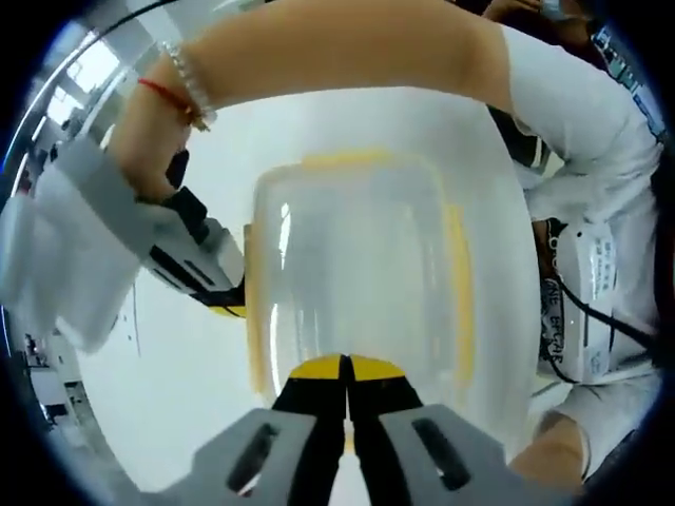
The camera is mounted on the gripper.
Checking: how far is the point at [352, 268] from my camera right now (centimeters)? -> 20.9
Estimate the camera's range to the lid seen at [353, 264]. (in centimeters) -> 20.9
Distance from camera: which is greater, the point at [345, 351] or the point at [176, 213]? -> point at [345, 351]
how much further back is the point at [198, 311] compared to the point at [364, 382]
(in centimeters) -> 14.3
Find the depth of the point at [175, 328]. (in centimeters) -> 21.9
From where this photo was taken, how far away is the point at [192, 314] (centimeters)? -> 21.9
